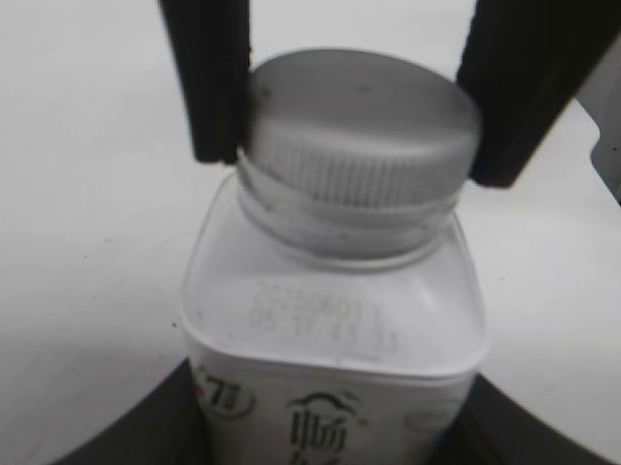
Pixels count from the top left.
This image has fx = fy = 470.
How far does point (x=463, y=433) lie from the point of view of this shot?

7.3 centimetres

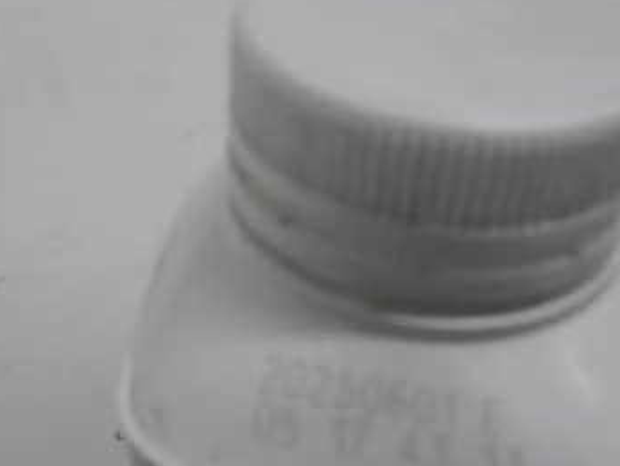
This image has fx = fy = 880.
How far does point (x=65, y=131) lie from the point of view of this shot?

23.1 centimetres

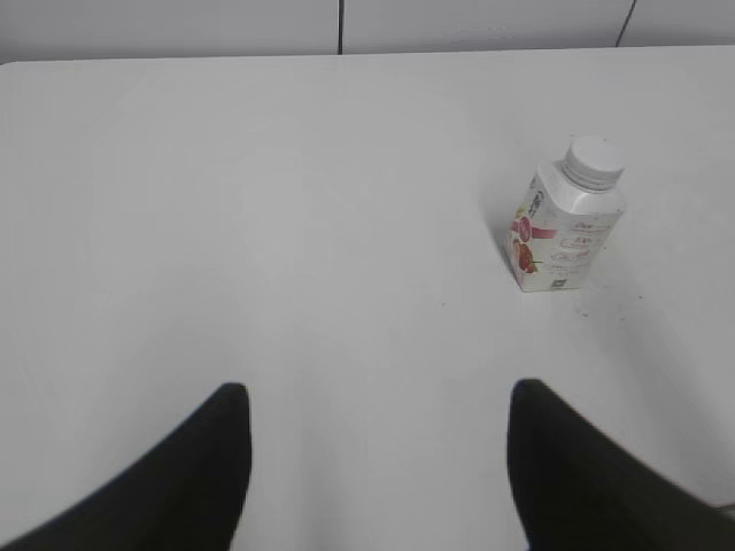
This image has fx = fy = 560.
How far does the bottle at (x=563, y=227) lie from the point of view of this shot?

37.5 centimetres

